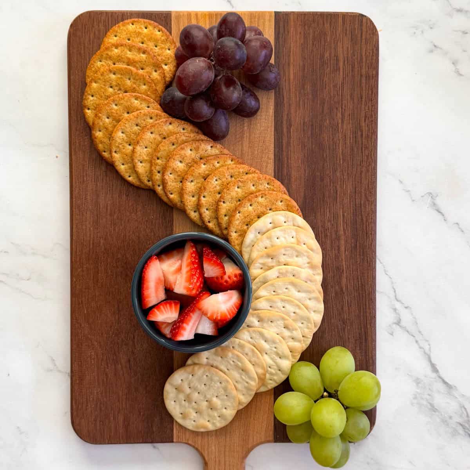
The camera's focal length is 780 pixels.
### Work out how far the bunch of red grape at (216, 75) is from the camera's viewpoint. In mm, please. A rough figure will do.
roughly 556mm

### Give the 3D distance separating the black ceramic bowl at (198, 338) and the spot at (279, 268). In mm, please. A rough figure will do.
roughly 78mm

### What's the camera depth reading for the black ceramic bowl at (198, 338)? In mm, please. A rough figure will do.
roughly 554mm

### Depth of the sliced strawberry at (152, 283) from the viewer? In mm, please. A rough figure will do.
roughly 539mm

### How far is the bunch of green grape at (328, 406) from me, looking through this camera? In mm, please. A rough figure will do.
roughly 547mm

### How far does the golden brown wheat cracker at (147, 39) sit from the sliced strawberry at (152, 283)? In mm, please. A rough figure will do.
roughly 182mm

